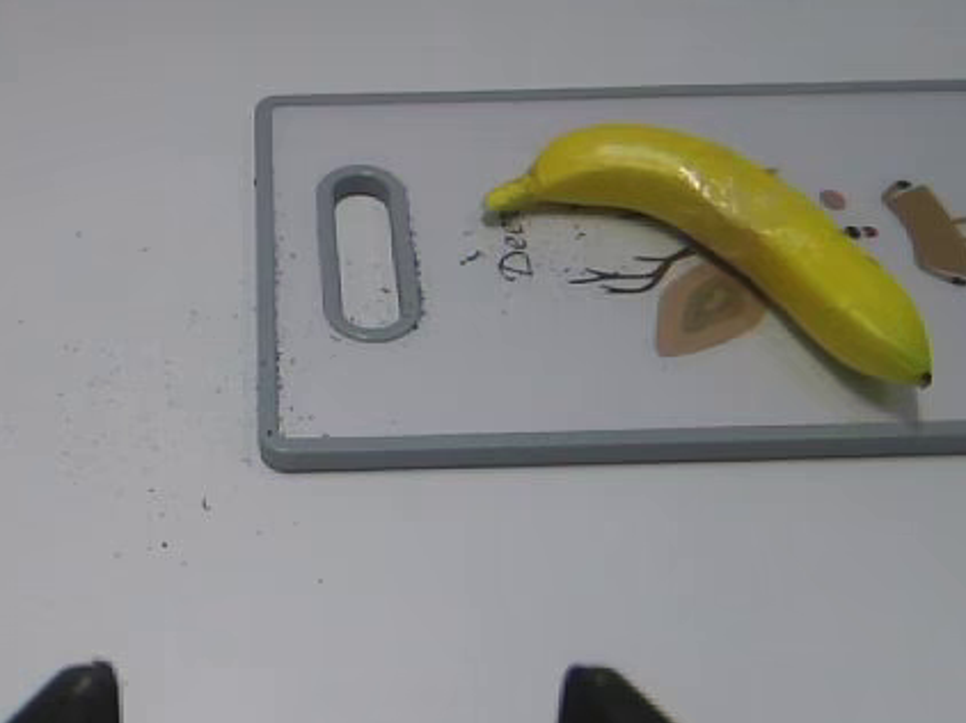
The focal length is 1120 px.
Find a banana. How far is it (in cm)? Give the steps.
Position in the image: (674, 177)
Opposite edges: (543, 152), (919, 314)
Apparent size = sqrt((919 - 543)^2 + (314 - 152)^2) = 409 px
Physical size ≈ 16.0 cm
Depth = focal length * physical size / apparent size = 1120 * 16.0 / 409 = 43.8 cm
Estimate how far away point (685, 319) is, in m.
0.45
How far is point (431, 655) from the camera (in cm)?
36.7
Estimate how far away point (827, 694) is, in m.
0.35
